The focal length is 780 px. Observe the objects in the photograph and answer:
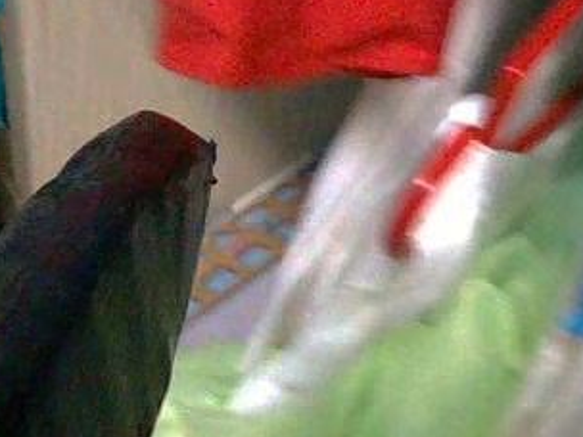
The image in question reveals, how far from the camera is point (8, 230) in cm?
7.5

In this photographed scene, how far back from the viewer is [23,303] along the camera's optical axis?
2.57 inches

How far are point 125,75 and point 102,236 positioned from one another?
0.56 metres

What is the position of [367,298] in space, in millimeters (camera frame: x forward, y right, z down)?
(273, 27, 27)

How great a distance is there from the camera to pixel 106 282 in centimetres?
7.0

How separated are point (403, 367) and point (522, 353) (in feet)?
0.14

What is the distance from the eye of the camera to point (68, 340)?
6.6 cm

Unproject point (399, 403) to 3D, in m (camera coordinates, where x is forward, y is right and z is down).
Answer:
(0.254, 0.035, 0.058)

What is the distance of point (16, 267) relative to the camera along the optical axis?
6.9 centimetres

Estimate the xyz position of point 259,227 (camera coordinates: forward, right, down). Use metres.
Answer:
(0.694, -0.026, 0.006)

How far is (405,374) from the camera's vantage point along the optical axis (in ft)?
0.84

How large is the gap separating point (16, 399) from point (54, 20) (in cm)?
53.2

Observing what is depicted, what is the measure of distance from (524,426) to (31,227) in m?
0.18

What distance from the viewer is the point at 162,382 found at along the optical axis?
92 millimetres

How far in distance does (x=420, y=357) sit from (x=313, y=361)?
0.149 feet

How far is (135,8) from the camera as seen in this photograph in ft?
1.89

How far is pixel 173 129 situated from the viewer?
0.10 metres
